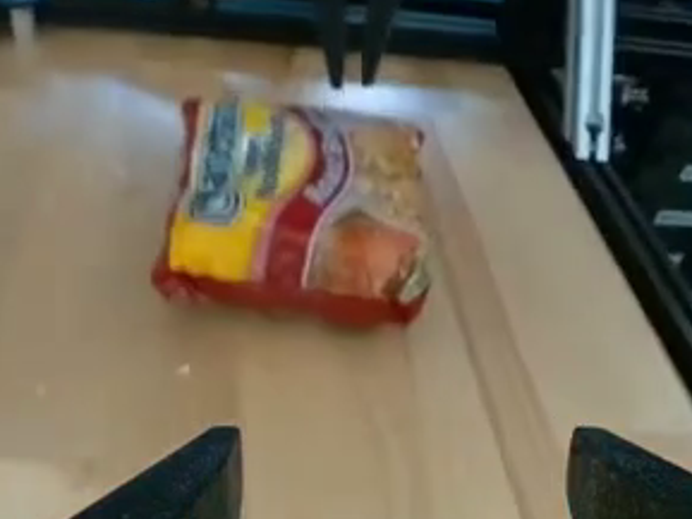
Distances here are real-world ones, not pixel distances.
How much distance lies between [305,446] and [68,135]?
0.694 ft

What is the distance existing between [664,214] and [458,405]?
1.276 feet

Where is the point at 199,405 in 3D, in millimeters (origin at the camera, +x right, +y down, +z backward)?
(-52, 53, -274)

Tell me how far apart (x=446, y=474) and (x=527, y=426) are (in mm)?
43

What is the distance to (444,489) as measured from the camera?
26.5cm

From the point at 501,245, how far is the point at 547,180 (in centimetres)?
7.2

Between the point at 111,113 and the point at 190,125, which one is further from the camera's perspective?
the point at 111,113

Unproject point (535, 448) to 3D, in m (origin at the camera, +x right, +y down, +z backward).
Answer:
(0.071, 0.071, -0.286)

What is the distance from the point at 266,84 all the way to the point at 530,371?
0.237m

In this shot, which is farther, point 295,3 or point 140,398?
point 295,3

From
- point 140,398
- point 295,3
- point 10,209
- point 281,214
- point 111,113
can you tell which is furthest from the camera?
point 295,3

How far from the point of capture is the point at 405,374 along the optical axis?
30.4 centimetres

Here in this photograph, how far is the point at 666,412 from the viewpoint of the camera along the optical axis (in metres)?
0.313

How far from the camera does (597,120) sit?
0.453 metres

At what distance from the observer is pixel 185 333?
299mm

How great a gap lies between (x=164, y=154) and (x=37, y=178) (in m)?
0.062

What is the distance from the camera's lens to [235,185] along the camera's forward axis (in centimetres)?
30.8

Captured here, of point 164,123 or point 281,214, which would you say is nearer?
point 281,214

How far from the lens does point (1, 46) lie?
43.7 centimetres

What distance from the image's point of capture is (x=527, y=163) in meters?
0.440

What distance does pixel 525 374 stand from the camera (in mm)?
314

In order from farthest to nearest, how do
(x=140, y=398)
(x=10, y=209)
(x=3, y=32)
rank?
(x=3, y=32)
(x=10, y=209)
(x=140, y=398)

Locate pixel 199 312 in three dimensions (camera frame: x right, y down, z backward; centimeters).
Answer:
(-5.9, 2.1, -30.9)
